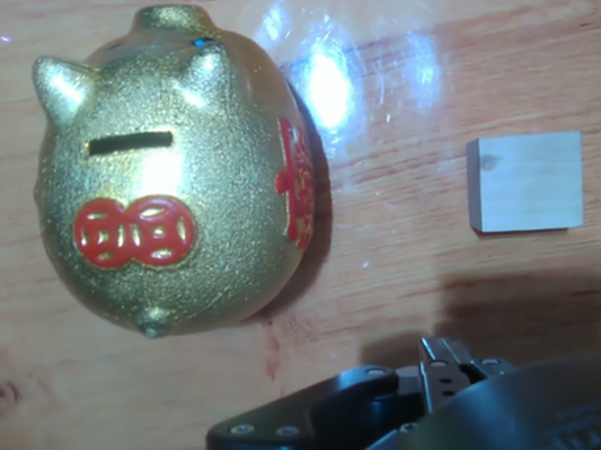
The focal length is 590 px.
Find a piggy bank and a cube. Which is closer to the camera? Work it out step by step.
Piggy bank: pixel (173, 185), depth ~ 24.2 cm
Cube: pixel (524, 167), depth ~ 30.3 cm
Depths: 24.2 < 30.3
Closer to the camera: piggy bank
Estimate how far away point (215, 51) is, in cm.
24.7
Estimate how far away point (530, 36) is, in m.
0.343
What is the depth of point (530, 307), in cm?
35.5
